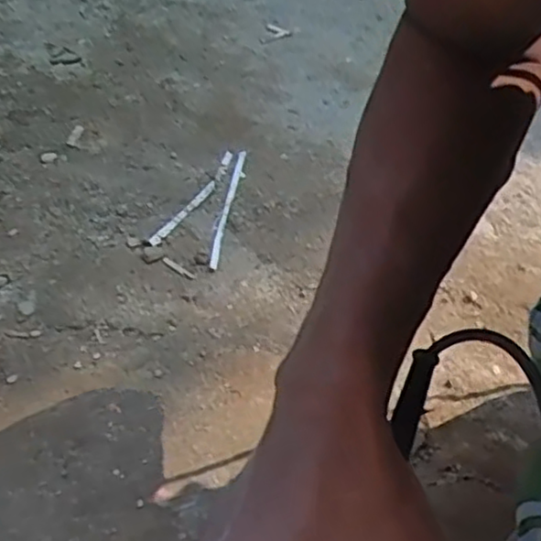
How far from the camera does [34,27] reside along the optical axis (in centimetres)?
97.3

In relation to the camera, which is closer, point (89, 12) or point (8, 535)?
point (8, 535)

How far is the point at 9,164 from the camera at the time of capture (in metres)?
0.77

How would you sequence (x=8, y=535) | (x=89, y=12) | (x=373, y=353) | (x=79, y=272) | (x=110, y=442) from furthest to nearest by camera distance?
(x=89, y=12) → (x=79, y=272) → (x=110, y=442) → (x=8, y=535) → (x=373, y=353)

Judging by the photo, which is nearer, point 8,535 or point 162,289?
point 8,535

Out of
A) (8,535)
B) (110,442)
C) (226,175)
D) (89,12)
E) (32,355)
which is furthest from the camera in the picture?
(89,12)

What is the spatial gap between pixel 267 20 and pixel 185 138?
1.186 feet

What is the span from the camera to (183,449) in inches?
21.00

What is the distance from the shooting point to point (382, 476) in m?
0.25

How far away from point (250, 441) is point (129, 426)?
97 millimetres

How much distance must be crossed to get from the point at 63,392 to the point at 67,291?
11.7 cm

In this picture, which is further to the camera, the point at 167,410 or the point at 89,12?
the point at 89,12

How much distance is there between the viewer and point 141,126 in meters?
0.86

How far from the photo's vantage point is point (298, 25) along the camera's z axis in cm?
111.7

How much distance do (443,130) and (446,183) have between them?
1.05 inches

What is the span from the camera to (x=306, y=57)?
1.04 metres

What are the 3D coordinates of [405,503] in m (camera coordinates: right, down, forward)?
(0.049, 0.085, 0.250)

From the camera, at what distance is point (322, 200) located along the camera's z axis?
798 millimetres

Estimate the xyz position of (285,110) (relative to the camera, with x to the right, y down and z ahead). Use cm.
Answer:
(2.0, -22.0, 93.2)

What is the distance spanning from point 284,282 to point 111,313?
0.578 ft

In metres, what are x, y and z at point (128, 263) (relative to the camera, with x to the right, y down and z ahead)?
(-0.143, -0.007, 0.684)

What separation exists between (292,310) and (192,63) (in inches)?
19.59

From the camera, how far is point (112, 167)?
79.3 centimetres
